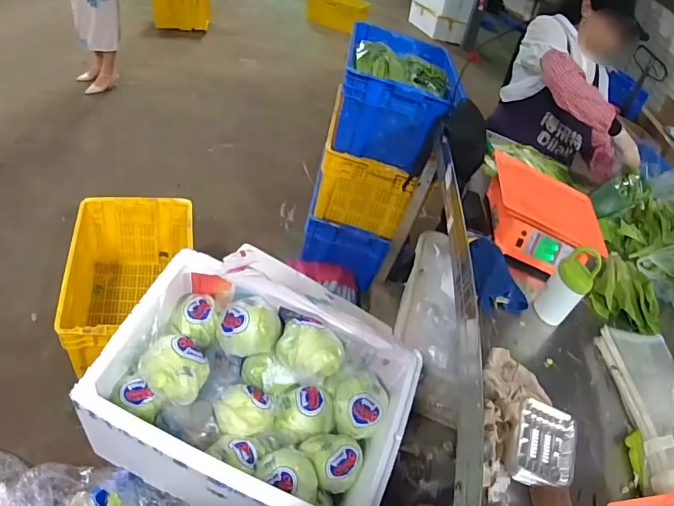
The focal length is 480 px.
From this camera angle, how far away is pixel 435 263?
62.45 inches

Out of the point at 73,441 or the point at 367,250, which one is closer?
the point at 73,441

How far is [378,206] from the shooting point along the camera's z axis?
5.521 ft

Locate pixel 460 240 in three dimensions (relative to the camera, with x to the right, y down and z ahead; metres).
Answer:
(0.269, -0.031, 1.017)

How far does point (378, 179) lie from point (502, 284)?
742mm

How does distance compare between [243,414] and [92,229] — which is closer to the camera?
[243,414]

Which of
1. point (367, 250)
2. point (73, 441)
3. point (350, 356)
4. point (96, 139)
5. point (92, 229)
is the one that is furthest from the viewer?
point (96, 139)

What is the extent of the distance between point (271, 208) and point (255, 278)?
115.2 cm

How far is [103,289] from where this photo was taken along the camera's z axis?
62.81 inches

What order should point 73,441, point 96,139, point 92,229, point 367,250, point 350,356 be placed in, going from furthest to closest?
point 96,139, point 367,250, point 92,229, point 73,441, point 350,356

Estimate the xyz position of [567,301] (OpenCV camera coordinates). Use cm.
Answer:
(48.9, 8.1, 91.6)

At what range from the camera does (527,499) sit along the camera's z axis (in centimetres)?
66.0

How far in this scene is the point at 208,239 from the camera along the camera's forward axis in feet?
6.19

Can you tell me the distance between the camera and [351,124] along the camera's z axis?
4.831 ft

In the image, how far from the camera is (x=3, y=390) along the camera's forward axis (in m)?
1.24

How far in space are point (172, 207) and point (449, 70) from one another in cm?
115.2

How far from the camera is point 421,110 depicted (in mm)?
1423

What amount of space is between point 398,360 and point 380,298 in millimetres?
808

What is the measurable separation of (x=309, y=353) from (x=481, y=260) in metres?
0.40

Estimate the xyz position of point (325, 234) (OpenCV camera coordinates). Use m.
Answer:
(-0.042, -0.068, 1.781)

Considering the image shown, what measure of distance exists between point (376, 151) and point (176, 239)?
761 mm

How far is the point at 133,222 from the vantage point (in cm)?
160.1
